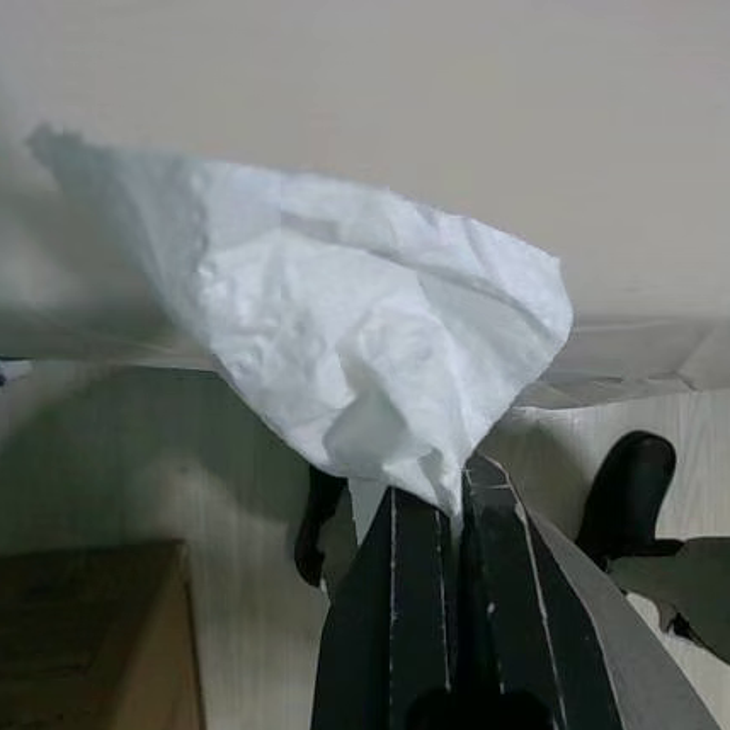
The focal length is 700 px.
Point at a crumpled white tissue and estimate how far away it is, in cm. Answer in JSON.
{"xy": [341, 330], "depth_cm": 8.5}
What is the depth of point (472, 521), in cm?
8.2
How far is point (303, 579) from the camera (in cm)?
68.1
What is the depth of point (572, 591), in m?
0.07
